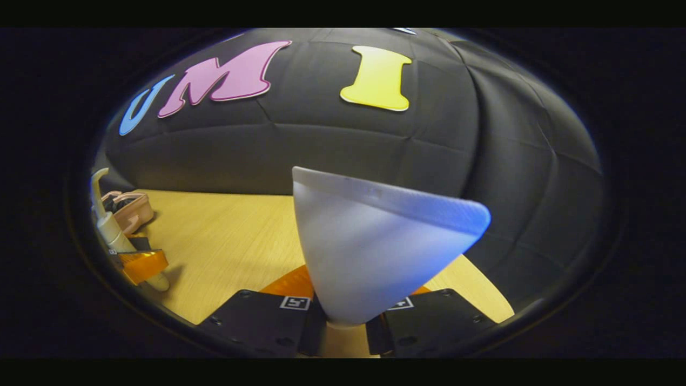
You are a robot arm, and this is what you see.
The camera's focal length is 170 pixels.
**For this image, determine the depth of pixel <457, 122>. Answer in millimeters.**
353

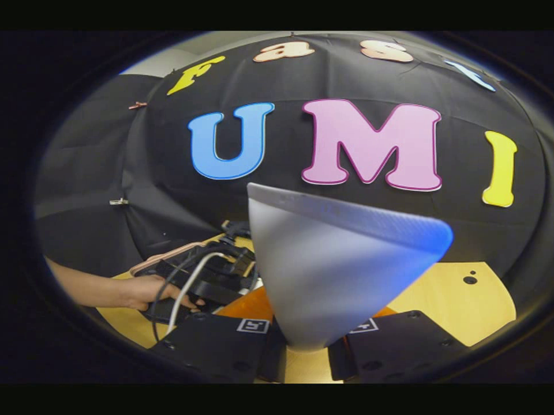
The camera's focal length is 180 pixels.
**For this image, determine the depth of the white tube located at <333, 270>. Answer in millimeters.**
48

